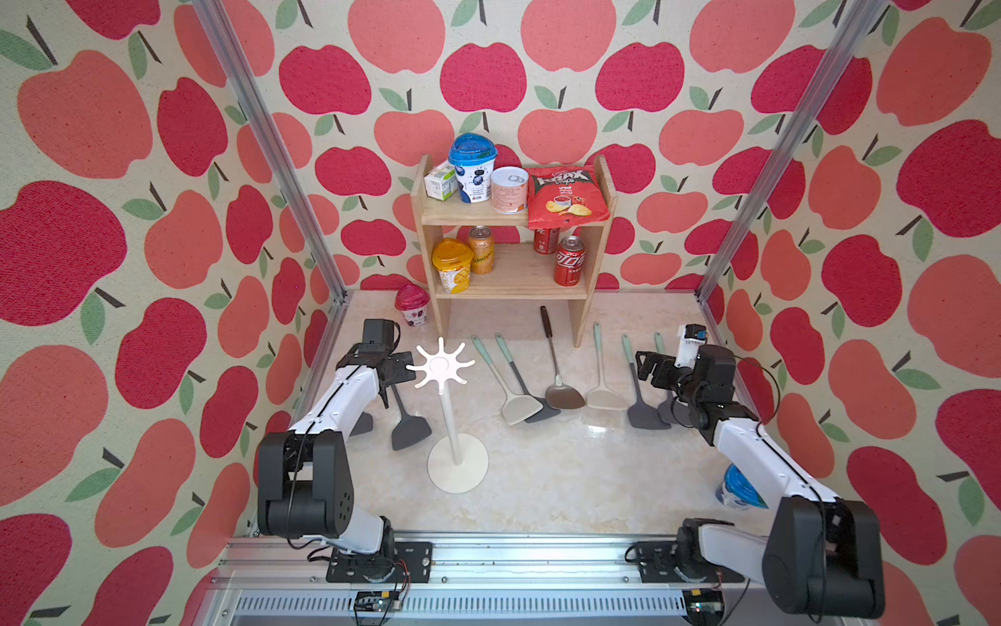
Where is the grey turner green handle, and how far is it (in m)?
(643, 418), 0.925 m
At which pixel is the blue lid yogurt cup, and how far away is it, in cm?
(473, 155), 75.0 cm
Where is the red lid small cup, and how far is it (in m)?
(412, 299), 1.086 m
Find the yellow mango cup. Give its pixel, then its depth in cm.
(452, 257), 86.6 cm
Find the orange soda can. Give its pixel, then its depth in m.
(480, 237), 0.903 m
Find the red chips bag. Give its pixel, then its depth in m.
(557, 197), 0.760 m
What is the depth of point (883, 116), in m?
0.677
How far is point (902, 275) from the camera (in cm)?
63.8
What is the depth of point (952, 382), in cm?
57.1
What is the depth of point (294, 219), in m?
1.028
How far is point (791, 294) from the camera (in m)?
0.900
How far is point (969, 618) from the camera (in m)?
0.557
